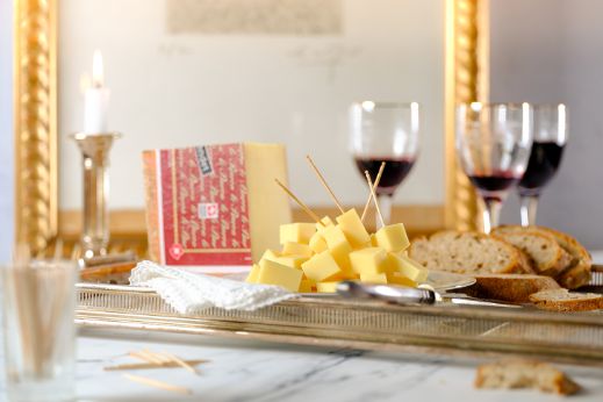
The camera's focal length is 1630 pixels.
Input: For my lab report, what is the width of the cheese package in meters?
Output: Just about 0.12 m.
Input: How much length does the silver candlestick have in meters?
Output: I'd say 0.11 m.
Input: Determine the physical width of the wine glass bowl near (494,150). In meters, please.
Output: Roughly 0.07 m.
